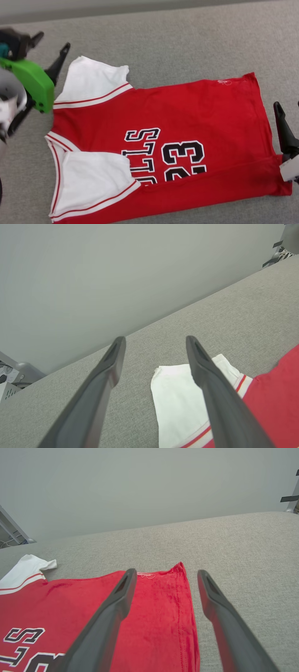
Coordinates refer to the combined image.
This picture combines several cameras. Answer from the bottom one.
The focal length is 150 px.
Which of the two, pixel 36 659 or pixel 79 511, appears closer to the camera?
pixel 36 659

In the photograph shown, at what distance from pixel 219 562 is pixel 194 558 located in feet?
0.15

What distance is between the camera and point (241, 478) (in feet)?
1.58

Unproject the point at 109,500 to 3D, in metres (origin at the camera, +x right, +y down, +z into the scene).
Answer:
(-0.152, -0.230, 0.598)

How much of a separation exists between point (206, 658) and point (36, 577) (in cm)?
32.0

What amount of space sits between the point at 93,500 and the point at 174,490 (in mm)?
314

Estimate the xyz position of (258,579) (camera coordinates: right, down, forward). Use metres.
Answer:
(0.168, 0.029, 0.221)

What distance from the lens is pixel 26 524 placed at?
741 mm

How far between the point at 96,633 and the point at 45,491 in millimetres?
726

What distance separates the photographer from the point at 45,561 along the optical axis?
36.2 cm

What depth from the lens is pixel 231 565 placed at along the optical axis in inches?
9.83

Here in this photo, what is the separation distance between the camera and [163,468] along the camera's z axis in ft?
1.62

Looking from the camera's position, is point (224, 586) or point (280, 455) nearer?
point (224, 586)

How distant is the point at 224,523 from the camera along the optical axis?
354 millimetres

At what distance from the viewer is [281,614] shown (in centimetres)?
18.0

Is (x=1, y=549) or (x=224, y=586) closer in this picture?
(x=224, y=586)

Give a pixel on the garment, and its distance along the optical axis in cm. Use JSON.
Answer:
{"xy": [155, 603], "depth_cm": 22.6}

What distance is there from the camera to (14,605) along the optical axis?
0.947ft
